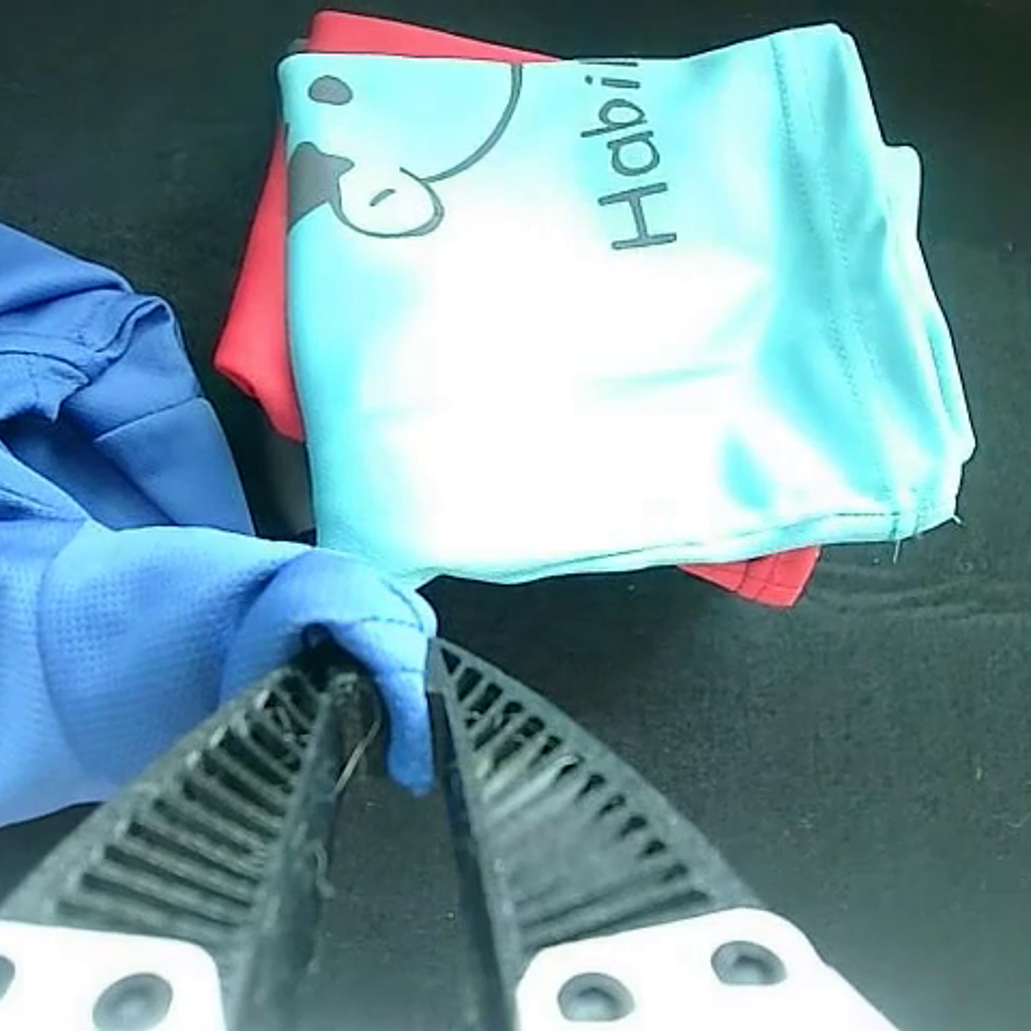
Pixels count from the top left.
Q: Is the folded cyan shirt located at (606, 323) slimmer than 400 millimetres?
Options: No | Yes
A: Yes
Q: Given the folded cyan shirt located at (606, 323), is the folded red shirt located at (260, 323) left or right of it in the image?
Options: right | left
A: left
